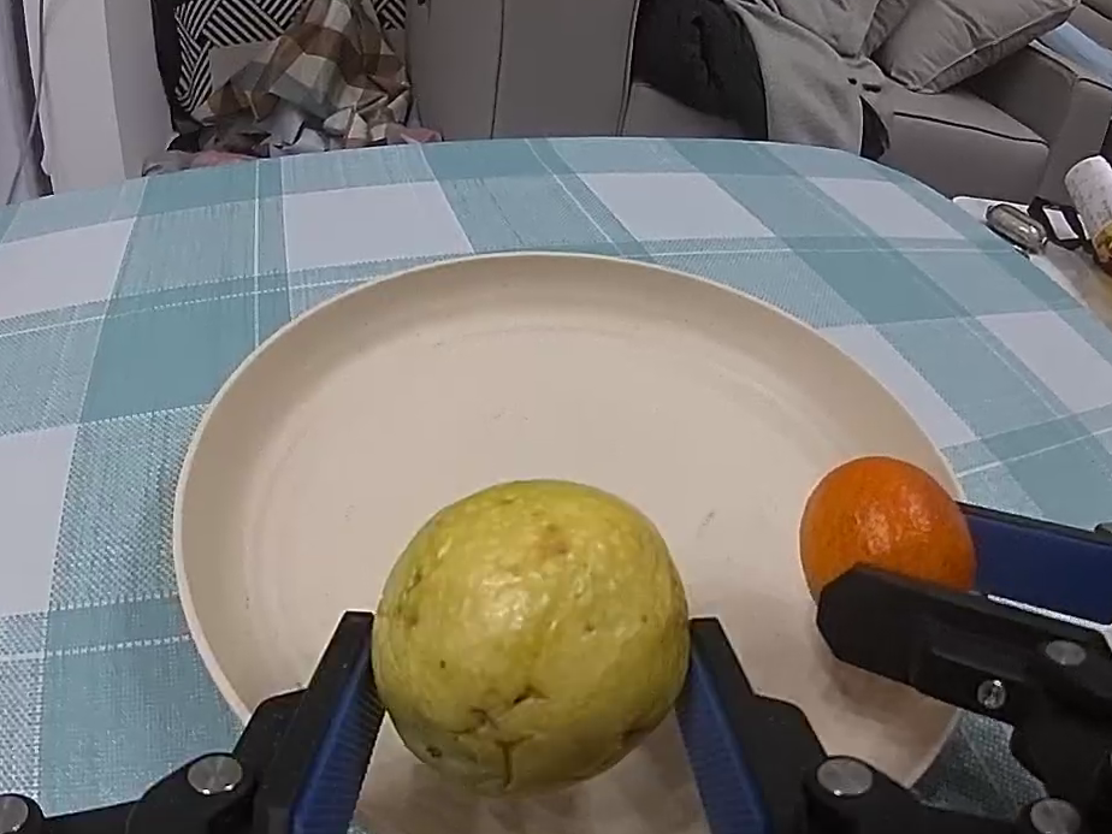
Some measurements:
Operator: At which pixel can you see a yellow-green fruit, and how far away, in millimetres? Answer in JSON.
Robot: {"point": [532, 637], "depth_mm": 90}
